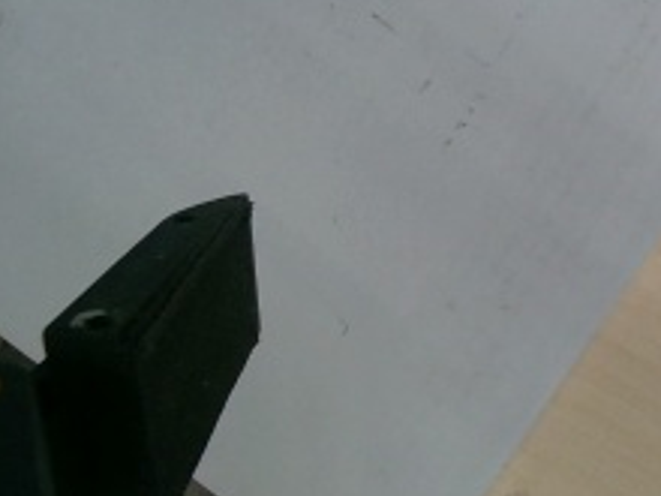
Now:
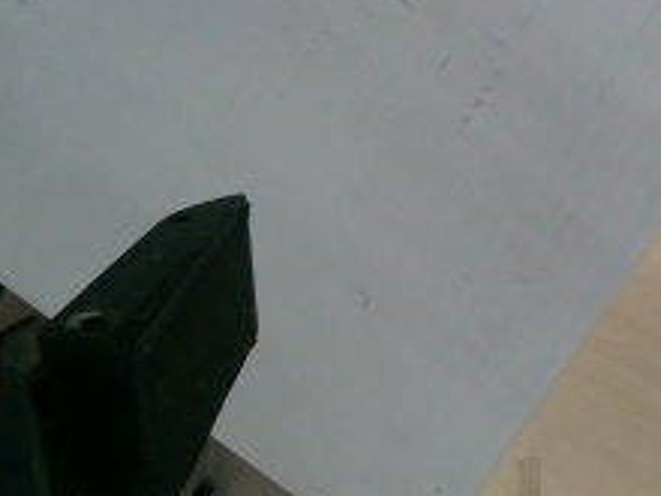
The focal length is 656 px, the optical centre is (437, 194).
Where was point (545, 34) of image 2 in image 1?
[528, 55]
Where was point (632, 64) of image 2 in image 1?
[617, 85]
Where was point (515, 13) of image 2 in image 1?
[498, 34]
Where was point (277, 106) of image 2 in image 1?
[256, 129]
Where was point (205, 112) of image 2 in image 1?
[183, 136]
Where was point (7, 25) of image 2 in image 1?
out of view
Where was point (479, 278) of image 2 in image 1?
[463, 304]
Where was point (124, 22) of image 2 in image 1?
[101, 45]
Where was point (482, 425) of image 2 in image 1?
[467, 459]
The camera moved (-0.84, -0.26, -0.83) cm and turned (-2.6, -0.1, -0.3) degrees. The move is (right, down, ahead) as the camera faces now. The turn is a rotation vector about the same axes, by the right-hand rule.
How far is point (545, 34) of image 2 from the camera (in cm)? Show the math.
Match in image 1: (528, 55)
Lens distortion: small
With the camera's turn undone = (528, 55) rotated by (2.6, 0.1, 0.3) degrees = (531, 24)
Parallax in x = 531 - 545 = -14 px
Pixels from centre = 531 - 437 = 94 px
Depth = (focal length * move right - pixels from centre * move ahead) / parallax = (656 * (-0.84) - 94 * (-0.83)) / (-14) = (-551.04 - (-78.02)) / (-14) = -473.02 / (-14) = 33.8 cm
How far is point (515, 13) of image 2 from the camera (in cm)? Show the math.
Match in image 1: (498, 34)
Lens distortion: small
With the camera's turn undone = (498, 34) rotated by (2.6, 0.1, 0.3) degrees = (501, 2)
Parallax in x = 501 - 515 = -14 px
Pixels from centre = 501 - 437 = 64 px
Depth = (focal length * move right - pixels from centre * move ahead) / parallax = (656 * (-0.84) - 64 * (-0.83)) / (-14) = (-551.04 - (-53.12)) / (-14) = -497.92 / (-14) = 35.6 cm
